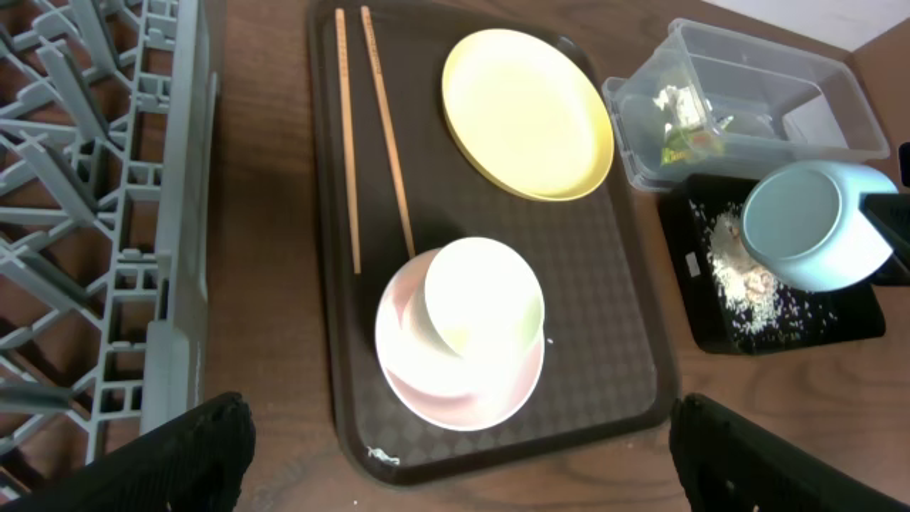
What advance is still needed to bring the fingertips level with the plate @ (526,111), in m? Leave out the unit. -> 0.397
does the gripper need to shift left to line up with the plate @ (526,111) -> no
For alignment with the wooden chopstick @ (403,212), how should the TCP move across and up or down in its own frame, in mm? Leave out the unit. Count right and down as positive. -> (-44, 56)
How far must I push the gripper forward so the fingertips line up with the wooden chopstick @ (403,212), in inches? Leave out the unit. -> 10.6
